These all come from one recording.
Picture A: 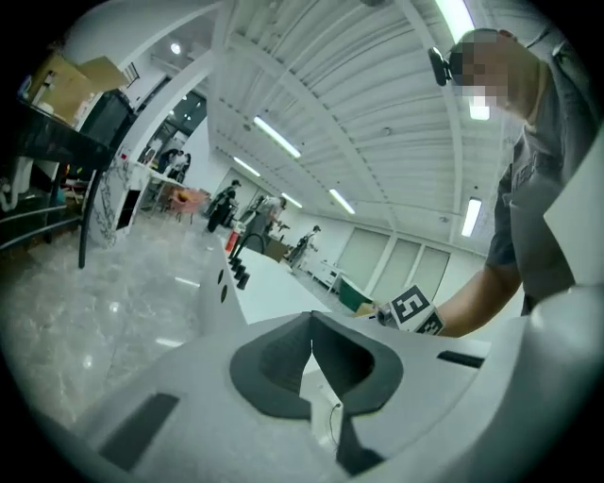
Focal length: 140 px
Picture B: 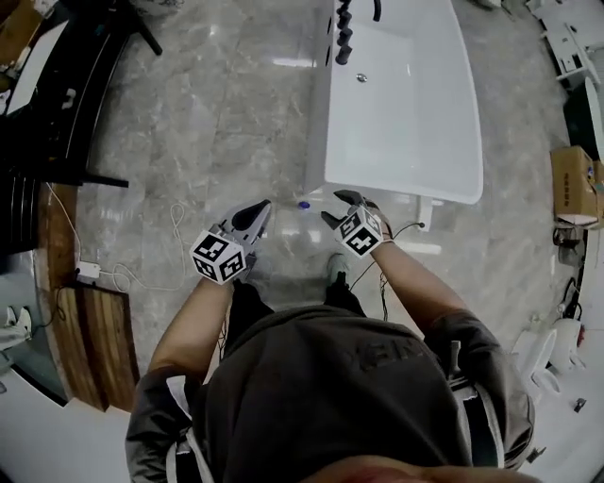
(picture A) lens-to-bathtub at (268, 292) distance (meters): 0.84
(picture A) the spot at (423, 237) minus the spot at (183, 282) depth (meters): 2.27
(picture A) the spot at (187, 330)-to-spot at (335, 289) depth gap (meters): 3.89
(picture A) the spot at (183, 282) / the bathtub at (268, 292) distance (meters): 1.10
